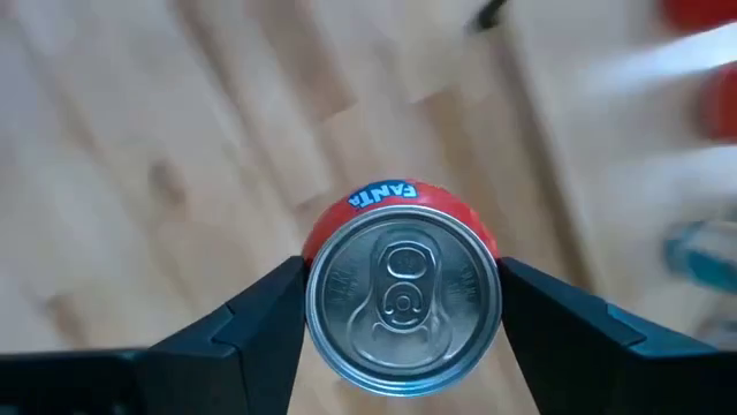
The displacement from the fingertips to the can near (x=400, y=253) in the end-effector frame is 4 mm to the left, 10 mm up and 8 mm back.
